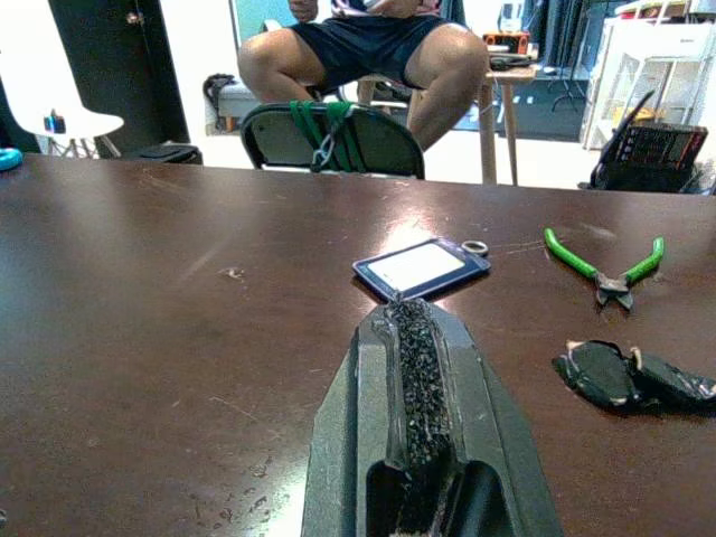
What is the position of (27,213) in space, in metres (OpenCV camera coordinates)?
(-0.391, -0.063, 0.529)

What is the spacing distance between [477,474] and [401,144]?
0.86 metres

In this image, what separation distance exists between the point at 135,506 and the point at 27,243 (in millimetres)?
369

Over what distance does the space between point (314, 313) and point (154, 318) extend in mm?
123

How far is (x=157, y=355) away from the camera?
308 mm

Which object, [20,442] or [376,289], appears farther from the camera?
[376,289]

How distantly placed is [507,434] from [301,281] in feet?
1.04

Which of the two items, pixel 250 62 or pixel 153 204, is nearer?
pixel 153 204

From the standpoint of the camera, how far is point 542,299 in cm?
35.1

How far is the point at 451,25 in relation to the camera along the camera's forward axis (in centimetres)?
104.4

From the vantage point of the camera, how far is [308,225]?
1.562ft

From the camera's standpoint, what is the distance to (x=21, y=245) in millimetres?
457

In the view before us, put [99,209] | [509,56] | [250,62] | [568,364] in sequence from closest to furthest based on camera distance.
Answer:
[568,364], [99,209], [250,62], [509,56]

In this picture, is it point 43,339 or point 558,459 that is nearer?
point 558,459

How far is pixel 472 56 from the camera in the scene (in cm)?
97.4

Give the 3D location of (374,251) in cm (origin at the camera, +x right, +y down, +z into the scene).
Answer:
(1.3, -1.4, 42.3)

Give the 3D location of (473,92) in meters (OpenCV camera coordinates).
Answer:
(0.257, -0.392, 1.018)

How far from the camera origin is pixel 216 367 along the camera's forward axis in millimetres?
295

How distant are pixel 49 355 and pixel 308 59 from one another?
997 mm

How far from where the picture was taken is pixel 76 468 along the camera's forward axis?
233 mm

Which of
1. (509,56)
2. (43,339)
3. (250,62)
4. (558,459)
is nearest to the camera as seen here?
(558,459)

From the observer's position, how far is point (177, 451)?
239mm
